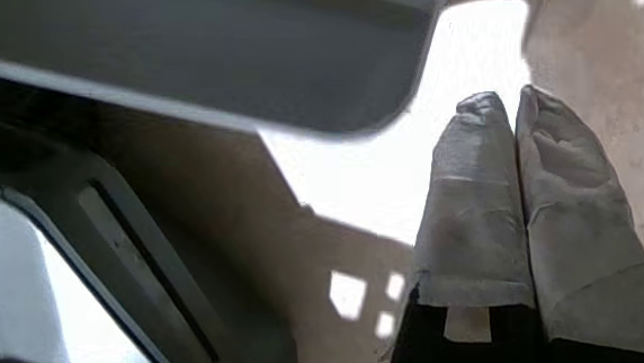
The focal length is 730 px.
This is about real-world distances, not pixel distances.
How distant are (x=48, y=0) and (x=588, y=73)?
1.202 ft

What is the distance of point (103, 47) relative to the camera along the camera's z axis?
34.6 centimetres

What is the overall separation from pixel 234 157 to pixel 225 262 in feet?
0.302

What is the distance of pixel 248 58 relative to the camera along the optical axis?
37.7cm

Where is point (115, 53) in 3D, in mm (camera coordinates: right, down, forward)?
(-89, -57, 341)

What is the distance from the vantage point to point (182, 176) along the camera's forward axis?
634 mm

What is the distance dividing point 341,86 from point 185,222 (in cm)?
32.9

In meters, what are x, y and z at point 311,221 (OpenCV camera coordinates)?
(-0.006, 0.032, 0.623)

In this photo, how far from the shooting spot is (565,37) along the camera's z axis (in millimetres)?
527

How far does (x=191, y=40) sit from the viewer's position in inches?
15.39

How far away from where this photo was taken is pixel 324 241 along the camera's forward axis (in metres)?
0.626

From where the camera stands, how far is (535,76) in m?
0.542

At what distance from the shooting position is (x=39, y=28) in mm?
363

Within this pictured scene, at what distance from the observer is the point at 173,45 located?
1.230 ft

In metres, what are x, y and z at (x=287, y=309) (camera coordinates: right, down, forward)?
(-0.026, 0.110, 0.653)

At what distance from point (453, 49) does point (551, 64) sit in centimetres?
7.6
